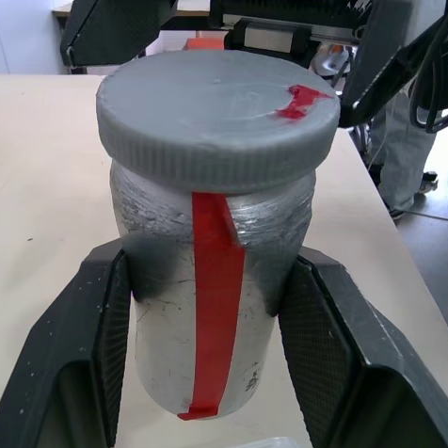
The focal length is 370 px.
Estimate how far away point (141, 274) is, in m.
0.081
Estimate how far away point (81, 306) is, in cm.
6.8
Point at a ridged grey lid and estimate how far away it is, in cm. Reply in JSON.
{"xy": [191, 120], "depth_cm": 6.3}
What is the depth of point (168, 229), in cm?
6.8
